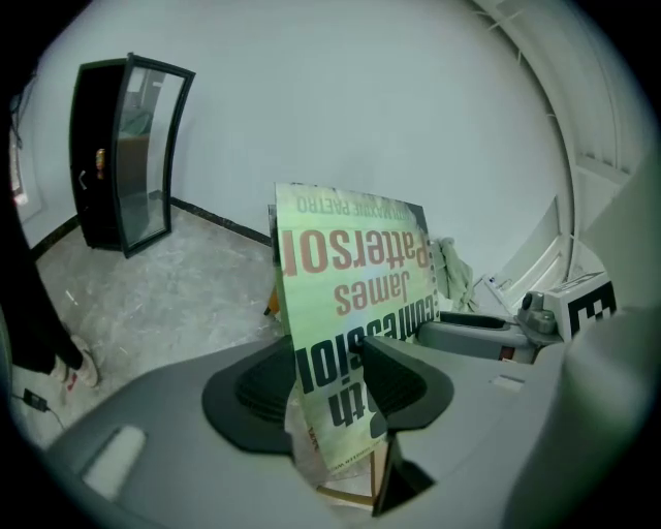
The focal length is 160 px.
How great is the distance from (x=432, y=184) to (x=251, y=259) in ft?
4.533

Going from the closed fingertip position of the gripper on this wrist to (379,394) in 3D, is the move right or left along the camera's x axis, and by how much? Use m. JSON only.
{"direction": "right", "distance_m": 0.019}

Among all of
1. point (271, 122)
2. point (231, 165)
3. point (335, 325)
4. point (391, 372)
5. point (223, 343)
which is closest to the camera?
point (391, 372)

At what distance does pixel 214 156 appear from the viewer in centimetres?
80.1

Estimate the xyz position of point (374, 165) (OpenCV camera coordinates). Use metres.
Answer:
(0.274, -0.589, 0.871)

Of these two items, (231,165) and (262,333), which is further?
(231,165)

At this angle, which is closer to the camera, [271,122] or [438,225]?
[271,122]

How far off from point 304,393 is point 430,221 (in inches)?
52.63

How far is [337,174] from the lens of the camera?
90.8 cm

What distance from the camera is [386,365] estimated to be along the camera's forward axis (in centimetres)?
6.4

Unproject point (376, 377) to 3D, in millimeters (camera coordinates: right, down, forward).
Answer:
(25, 64, 73)

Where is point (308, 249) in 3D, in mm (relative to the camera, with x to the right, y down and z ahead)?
(-13, -7, 93)

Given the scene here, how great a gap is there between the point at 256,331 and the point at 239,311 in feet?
0.470

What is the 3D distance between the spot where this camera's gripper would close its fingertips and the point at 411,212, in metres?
0.121

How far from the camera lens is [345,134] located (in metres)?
0.767

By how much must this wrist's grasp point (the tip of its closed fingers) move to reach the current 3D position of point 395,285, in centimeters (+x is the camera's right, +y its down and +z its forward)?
(4.1, -3.4, 0.4)

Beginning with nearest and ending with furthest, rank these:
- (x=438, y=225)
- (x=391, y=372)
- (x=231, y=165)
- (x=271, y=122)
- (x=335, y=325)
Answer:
1. (x=391, y=372)
2. (x=335, y=325)
3. (x=271, y=122)
4. (x=231, y=165)
5. (x=438, y=225)

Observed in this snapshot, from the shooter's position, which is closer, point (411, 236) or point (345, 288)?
point (345, 288)

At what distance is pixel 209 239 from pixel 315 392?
1267 mm

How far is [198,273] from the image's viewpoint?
0.761m

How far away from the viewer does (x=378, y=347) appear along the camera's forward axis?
74 mm

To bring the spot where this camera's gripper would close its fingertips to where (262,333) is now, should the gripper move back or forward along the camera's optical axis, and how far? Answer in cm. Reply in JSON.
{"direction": "forward", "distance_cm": 62.5}

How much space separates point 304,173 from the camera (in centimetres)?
90.3

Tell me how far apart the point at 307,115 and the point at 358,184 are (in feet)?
1.709

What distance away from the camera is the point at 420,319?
0.124 meters

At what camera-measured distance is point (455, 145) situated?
734 millimetres
